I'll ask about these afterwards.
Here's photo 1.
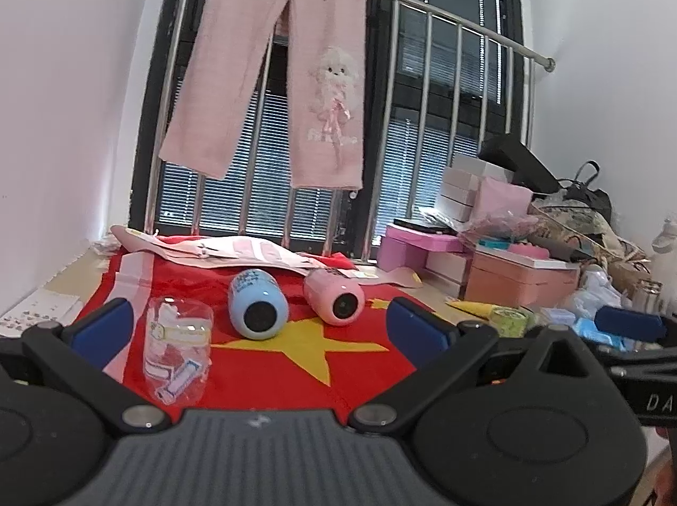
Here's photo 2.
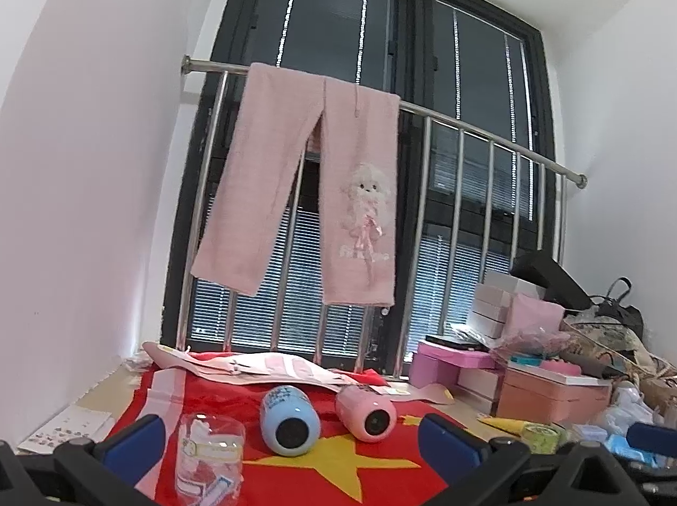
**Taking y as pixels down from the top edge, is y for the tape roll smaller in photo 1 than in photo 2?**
yes

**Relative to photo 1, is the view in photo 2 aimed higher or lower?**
higher

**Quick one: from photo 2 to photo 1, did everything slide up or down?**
up

